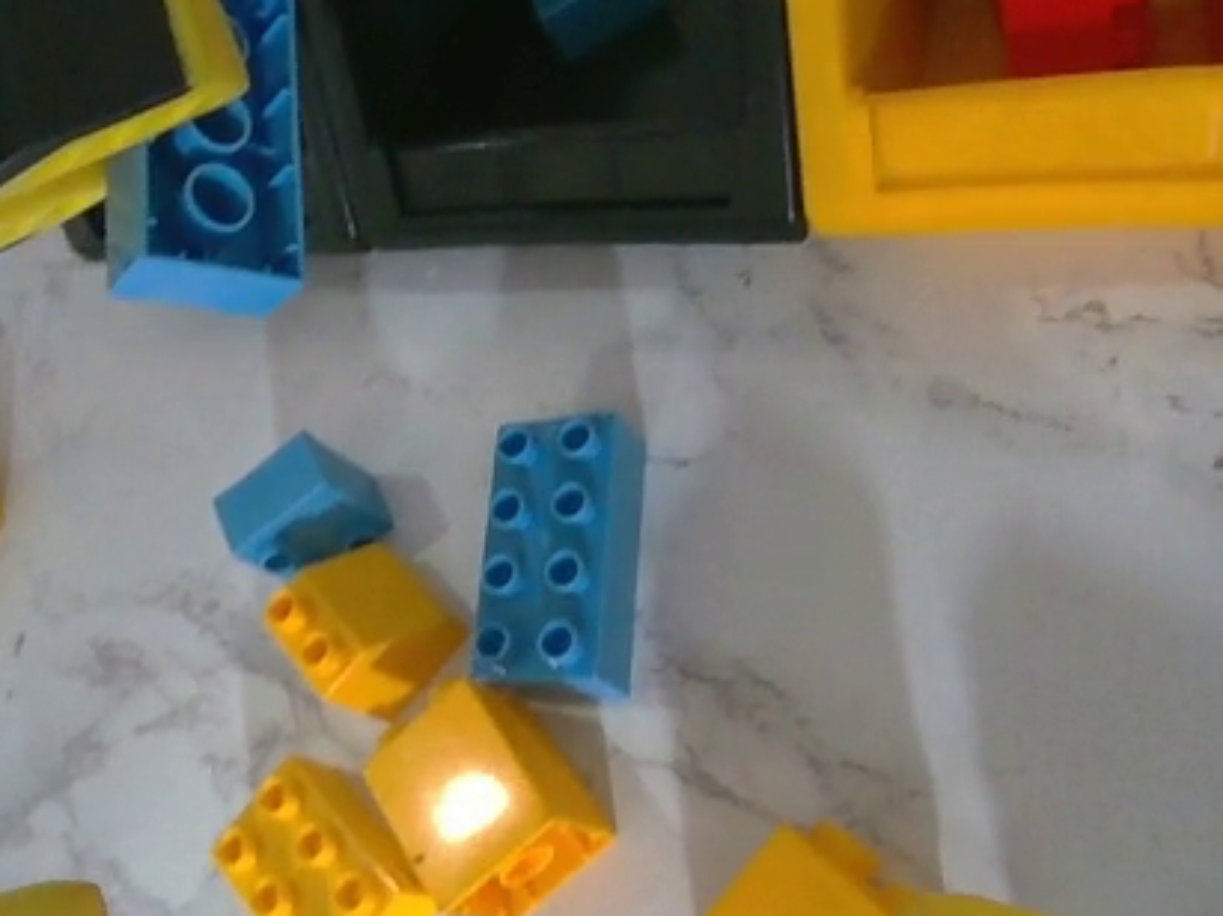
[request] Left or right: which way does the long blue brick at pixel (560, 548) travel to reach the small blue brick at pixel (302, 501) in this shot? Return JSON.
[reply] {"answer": "left"}
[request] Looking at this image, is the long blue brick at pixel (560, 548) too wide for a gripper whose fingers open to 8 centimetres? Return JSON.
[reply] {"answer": false}
